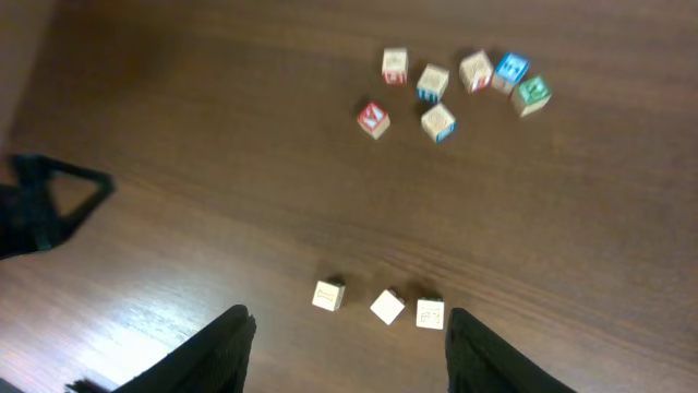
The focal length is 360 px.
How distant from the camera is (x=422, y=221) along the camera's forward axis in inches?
17.95

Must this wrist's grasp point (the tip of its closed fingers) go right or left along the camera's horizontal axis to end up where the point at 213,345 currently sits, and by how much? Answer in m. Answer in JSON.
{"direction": "left", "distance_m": 0.026}

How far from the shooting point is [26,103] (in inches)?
26.77

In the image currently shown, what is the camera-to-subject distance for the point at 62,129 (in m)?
0.645

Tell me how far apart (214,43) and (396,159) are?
371mm

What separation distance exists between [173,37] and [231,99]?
17.9cm

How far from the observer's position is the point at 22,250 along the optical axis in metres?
0.241

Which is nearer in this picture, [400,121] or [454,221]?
[454,221]

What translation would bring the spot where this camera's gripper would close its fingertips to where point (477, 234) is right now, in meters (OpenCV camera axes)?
(0.163, 0.013, 0.342)

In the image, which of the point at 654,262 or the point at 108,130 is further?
the point at 108,130

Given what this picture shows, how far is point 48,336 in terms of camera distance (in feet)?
1.894

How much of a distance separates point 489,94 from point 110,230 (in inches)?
24.32

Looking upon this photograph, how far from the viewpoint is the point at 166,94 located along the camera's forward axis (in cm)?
59.6

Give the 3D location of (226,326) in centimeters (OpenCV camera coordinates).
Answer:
(-2.7, 2.9, 7.9)

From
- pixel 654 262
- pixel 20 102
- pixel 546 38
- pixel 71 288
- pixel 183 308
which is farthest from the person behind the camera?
pixel 20 102

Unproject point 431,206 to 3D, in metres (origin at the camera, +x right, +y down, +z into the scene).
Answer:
(0.110, 0.015, 0.456)

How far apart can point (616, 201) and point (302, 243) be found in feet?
1.271

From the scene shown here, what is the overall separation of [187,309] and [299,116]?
0.331m

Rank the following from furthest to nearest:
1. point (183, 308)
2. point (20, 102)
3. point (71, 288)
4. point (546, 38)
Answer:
point (20, 102) → point (71, 288) → point (183, 308) → point (546, 38)

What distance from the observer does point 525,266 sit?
41.7 centimetres

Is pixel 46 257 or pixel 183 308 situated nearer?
pixel 183 308

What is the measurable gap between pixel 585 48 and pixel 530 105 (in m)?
0.112

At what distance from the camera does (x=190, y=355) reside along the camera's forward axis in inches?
2.57

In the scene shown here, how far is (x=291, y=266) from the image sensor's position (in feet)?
1.609

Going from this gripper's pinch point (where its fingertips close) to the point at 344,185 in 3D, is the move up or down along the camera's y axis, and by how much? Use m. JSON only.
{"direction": "up", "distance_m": 0.049}

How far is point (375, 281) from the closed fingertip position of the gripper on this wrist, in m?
0.374

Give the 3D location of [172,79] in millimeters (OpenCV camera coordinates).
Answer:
(-294, -198, 598)
